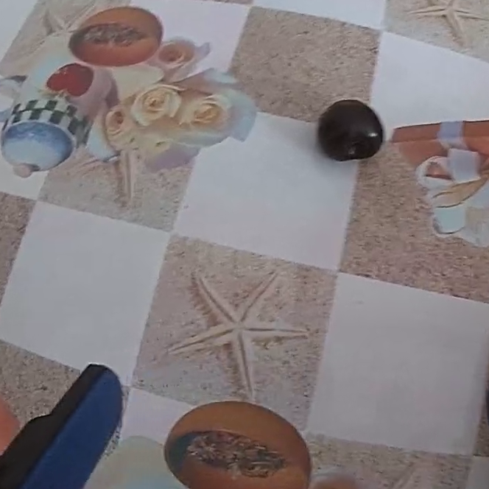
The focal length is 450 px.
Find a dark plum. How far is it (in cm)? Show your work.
Location: (350, 129)
Edges: (315, 132), (383, 127)
Size in pixels = sqrt((383 - 315)**2 + (132 - 127)**2) = 68 px
True size ~ 2.7 cm
Distance from the camera = focal length * true size / size in pixels = 450 * 2.7 / 68 = 17.9 cm
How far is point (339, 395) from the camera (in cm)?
15.8
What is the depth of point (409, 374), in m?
0.162
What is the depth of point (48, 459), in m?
0.068
